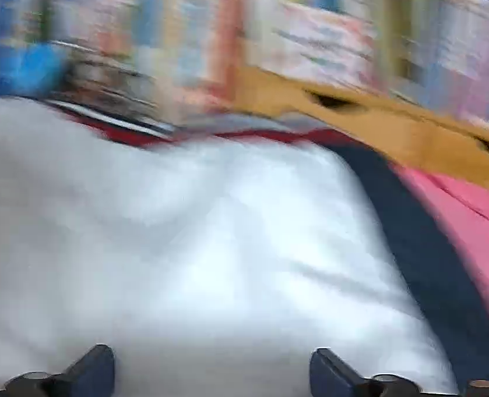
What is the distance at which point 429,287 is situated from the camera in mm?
211

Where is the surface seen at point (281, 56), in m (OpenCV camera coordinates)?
(0.047, -0.177, 0.517)

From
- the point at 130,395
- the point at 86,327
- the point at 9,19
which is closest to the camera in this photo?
the point at 130,395

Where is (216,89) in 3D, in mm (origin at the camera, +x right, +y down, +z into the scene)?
(-35, -142, 549)

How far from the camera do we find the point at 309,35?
1.673 feet

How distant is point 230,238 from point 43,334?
0.10 metres

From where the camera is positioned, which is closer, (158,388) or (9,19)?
(158,388)

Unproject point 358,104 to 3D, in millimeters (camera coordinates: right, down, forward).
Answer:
(145, -122, 531)

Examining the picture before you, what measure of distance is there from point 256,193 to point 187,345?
113mm

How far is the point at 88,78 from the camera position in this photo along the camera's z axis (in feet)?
1.78

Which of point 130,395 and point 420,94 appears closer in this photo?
point 130,395

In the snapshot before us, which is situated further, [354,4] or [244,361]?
[354,4]

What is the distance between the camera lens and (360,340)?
175 mm

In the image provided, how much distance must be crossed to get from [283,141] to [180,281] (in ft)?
0.48

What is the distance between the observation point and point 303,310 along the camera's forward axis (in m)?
0.19

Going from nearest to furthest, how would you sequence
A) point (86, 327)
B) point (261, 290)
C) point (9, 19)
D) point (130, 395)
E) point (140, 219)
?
point (130, 395) < point (86, 327) < point (261, 290) < point (140, 219) < point (9, 19)

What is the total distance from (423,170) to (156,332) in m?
0.48

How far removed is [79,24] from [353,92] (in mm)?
370

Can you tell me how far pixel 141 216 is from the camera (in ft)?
0.75

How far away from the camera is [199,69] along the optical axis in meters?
0.56

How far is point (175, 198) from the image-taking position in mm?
245

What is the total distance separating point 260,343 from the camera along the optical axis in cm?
16.8

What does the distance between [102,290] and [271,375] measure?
0.08 meters
